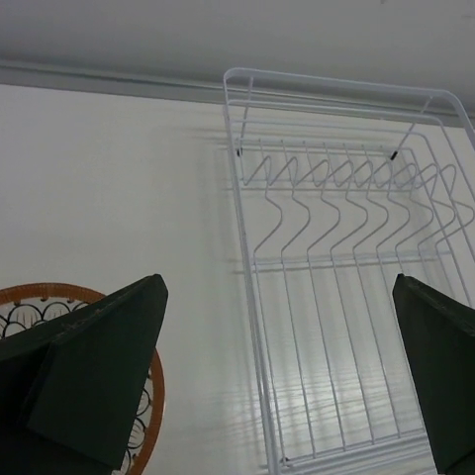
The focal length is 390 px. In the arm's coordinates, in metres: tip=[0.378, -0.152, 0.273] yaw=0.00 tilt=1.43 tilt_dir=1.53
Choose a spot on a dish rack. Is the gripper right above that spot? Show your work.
Dish rack: pixel (353, 197)
Where the gripper would land: (207, 397)
Error right in the picture ≈ 0.166 m
Error up in the picture ≈ 0.258 m
Picture right, in the arm's axes = (cos(yaw), sin(yaw)) = (cos(0.00), sin(0.00)) = (1.000, 0.000)
Picture up, in the arm's axes = (-sin(yaw), cos(yaw)) = (0.000, 1.000)
Move = error right × picture right + error up × picture up = 0.166 × (1.000, 0.000) + 0.258 × (0.000, 1.000) = (0.166, 0.258) m
Goal = tip + move = (0.378, -0.152) + (0.166, 0.258) = (0.544, 0.106) m
Distance to move = √(0.166² + 0.258²) = 0.307 m
Lined up (within 0.02 m)? 0.307 ≥ 0.02, so no
